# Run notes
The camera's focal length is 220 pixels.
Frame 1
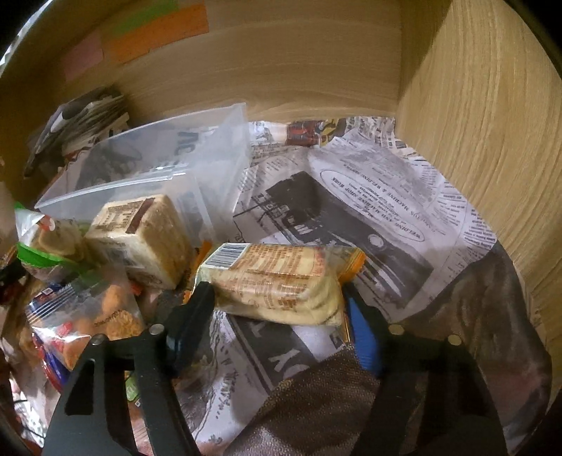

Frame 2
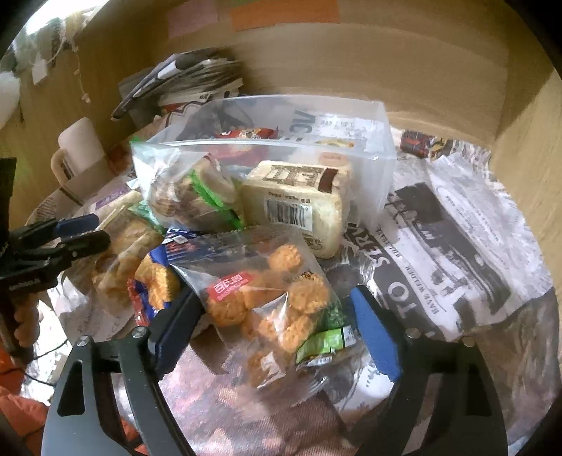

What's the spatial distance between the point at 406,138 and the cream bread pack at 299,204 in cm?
Roughly 29.7 cm.
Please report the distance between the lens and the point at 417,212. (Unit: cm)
Roughly 18.5 cm.
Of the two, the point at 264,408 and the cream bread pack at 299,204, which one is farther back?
The cream bread pack at 299,204.
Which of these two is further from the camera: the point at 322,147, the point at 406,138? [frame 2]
The point at 406,138.
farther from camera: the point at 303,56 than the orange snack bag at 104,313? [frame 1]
Yes.
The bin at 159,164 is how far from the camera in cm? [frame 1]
Roughly 29.1 cm.
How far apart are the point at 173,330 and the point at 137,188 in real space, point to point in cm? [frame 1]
Roughly 10.8 cm.
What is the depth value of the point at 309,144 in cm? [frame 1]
Roughly 31.3 cm.
